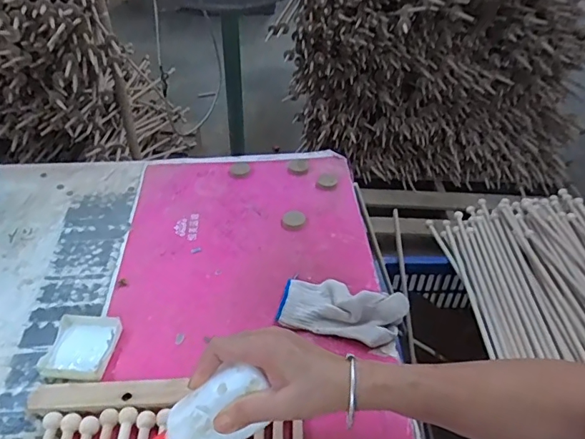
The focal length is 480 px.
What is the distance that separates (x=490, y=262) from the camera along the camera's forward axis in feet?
3.133

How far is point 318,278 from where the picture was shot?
64.5cm

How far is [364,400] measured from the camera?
396 millimetres

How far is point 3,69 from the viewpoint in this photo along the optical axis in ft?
3.612

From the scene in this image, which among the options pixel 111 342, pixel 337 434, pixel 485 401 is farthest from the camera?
pixel 111 342

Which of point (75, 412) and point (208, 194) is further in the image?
point (208, 194)

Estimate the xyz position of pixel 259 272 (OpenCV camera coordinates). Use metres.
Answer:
(-0.045, 0.072, 0.649)

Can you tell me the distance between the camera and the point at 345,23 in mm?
1366

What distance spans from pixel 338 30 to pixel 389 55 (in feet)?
0.596

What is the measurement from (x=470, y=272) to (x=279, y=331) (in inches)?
25.41

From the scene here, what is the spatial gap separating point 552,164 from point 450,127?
40.7 centimetres

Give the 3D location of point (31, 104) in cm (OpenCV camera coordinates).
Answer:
(-64.4, -28.5, 117.6)

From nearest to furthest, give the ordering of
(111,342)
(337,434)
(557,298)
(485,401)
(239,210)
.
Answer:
(485,401), (337,434), (111,342), (239,210), (557,298)

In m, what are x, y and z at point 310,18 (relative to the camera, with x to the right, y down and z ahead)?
(0.053, -0.582, 1.382)

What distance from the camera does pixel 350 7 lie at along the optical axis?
1.351m

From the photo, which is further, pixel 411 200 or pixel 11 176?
pixel 411 200

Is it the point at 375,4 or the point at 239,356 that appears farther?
the point at 375,4

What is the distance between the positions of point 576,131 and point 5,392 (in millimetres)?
1768

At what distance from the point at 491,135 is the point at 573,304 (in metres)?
0.870

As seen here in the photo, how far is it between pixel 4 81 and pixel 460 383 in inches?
46.84

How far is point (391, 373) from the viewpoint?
0.401 m

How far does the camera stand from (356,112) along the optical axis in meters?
1.629

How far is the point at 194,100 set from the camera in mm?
2277
